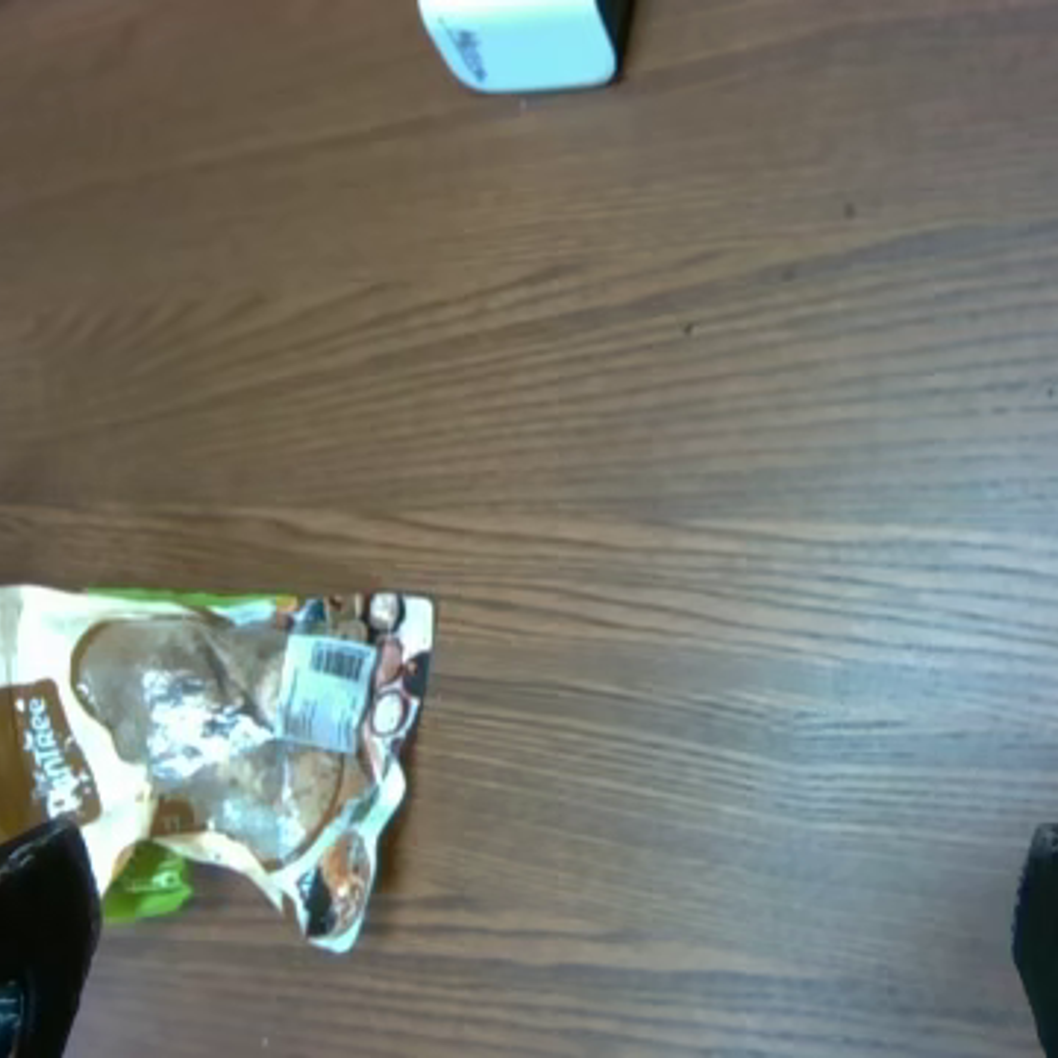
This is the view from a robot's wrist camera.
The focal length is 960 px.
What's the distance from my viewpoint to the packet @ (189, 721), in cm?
44.2cm.
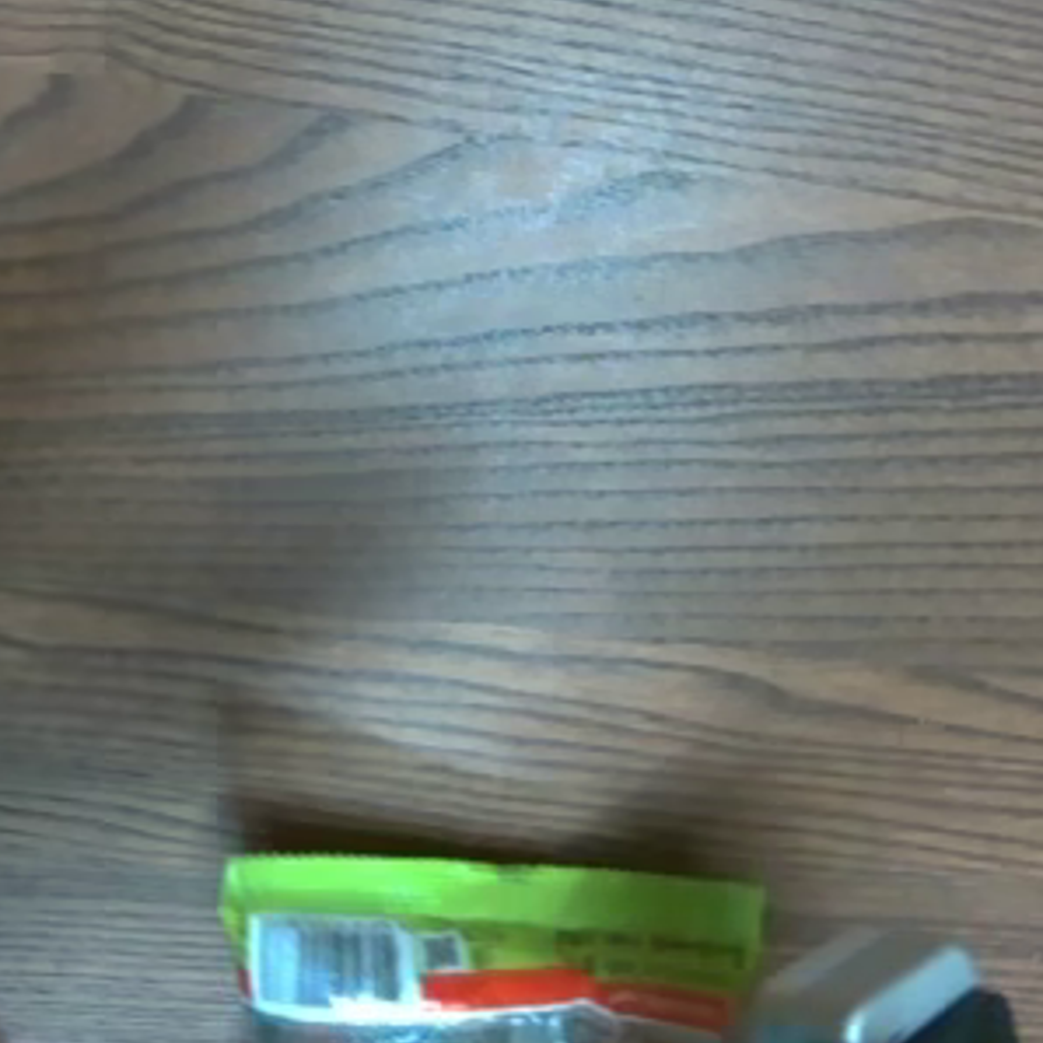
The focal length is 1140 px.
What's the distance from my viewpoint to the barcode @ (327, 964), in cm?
28.2cm.
